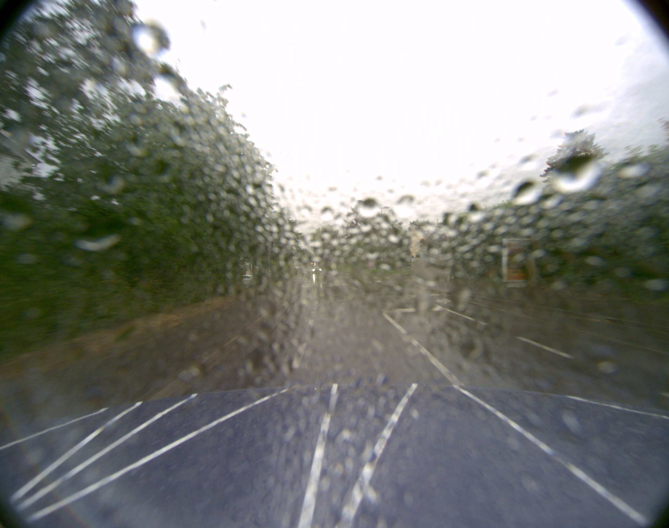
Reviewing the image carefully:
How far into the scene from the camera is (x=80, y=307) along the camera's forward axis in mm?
4101

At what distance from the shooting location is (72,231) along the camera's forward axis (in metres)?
4.15

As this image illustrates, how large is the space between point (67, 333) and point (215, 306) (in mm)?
4528

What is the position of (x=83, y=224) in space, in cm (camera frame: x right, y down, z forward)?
(-493, -82, 459)

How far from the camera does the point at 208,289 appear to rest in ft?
28.5

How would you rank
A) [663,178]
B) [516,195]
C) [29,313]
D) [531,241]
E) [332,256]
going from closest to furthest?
[29,313] < [663,178] < [531,241] < [516,195] < [332,256]

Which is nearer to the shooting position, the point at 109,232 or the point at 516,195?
the point at 109,232

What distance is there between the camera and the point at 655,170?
643cm

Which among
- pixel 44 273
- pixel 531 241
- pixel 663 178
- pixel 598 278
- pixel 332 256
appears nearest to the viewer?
pixel 44 273

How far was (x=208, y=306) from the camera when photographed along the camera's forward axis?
7.91m

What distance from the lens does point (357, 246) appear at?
47.6 metres

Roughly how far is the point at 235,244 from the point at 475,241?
12.8 meters

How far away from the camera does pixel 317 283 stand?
19.8 metres

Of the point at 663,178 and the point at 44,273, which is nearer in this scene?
the point at 44,273

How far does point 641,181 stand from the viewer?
617cm

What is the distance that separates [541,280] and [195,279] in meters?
13.6

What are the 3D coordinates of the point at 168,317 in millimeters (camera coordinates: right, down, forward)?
(-4458, 1352, 6262)

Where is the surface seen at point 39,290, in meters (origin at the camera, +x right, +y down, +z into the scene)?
(-4.87, 0.39, 3.86)

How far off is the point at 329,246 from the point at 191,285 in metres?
71.4

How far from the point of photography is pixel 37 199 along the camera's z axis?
216 inches

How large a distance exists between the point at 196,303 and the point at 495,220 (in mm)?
13776

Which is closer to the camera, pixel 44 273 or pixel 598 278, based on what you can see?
pixel 44 273

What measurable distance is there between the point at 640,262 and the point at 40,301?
1363 cm
